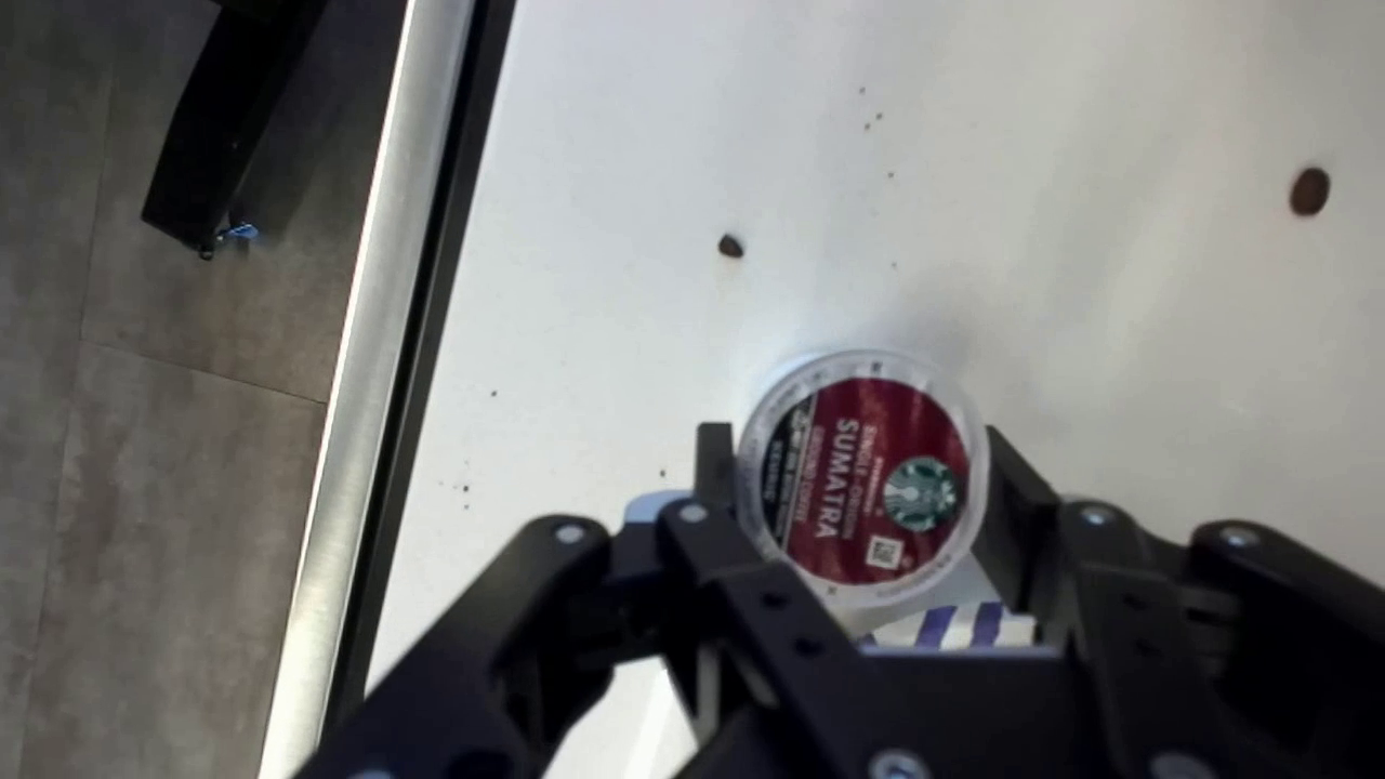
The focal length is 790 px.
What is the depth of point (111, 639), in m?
1.146
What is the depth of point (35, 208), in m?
1.021
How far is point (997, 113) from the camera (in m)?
0.179
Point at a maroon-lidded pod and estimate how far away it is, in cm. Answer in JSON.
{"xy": [862, 452], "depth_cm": 14.8}
